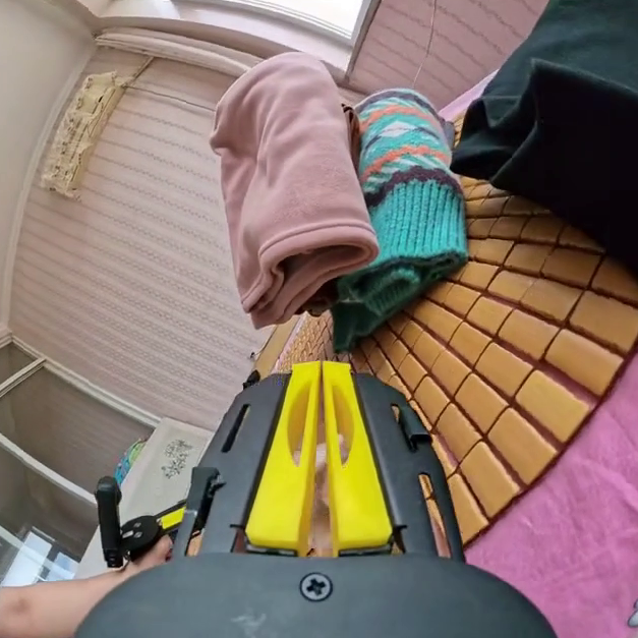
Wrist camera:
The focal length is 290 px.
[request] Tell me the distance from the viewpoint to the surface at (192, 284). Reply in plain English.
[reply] Measured from the camera, the surface at (192, 284) is 1.63 metres away.
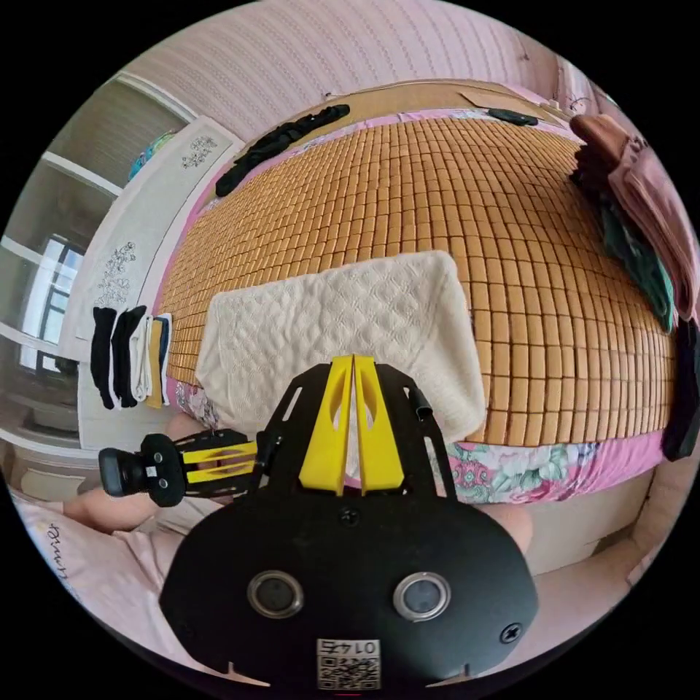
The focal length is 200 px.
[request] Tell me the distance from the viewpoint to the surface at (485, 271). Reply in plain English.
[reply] Measured from the camera, the surface at (485, 271) is 0.21 metres away.
